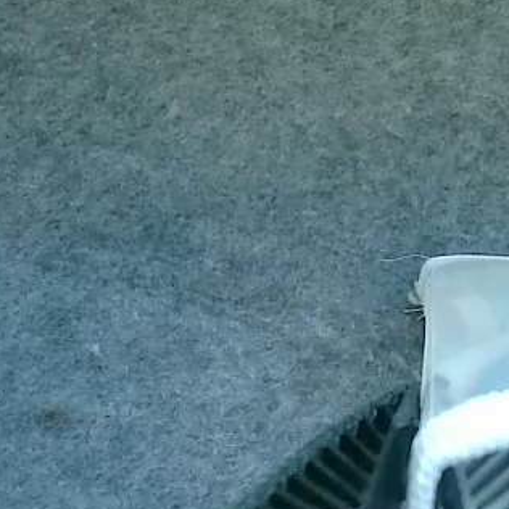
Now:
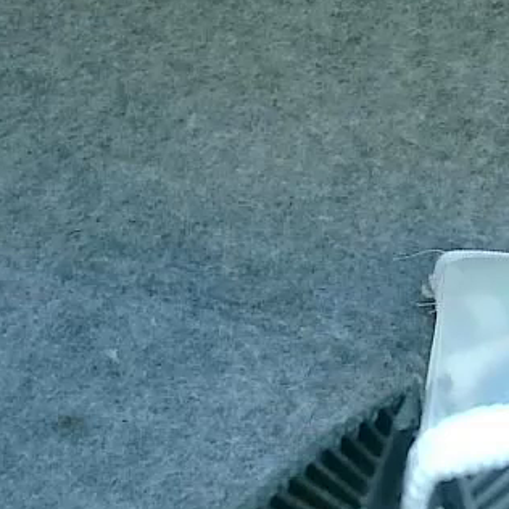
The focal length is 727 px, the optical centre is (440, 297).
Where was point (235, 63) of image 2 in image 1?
[218, 47]
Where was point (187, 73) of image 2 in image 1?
[169, 56]
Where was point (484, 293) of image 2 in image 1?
[466, 297]
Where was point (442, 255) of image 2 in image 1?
[427, 259]
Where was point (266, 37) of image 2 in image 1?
[251, 20]
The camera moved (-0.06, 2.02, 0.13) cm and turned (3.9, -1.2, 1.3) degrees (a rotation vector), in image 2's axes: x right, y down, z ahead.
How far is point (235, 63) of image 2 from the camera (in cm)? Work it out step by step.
Same point in image 1: (218, 47)
Lens distortion: small
Without the rotation = (218, 47) rotated by (-3.9, 1.2, -1.3) degrees = (234, 107)
Disparity in y = 107 - 63 = 44 px
Pixels from centre = 107 - 297 = -190 px
Depth = (focal length * move down - pixels from centre * move ahead) / disparity = (727 * 2.02 - (-190) * 0.13) / 44 = (1468.54 - (-24.7)) / 44 = 1493.24 / 44 = 33.9 cm
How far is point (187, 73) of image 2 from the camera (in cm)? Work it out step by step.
Same point in image 1: (169, 56)
Lens distortion: small
Without the rotation = (169, 56) rotated by (-3.9, 1.2, -1.3) degrees = (187, 117)
Disparity in y = 117 - 73 = 44 px
Pixels from centre = 117 - 297 = -180 px
Depth = (focal length * move down - pixels from centre * move ahead) / disparity = (727 * 2.02 - (-180) * 0.13) / 44 = (1468.54 - (-23.4)) / 44 = 1491.94 / 44 = 33.9 cm
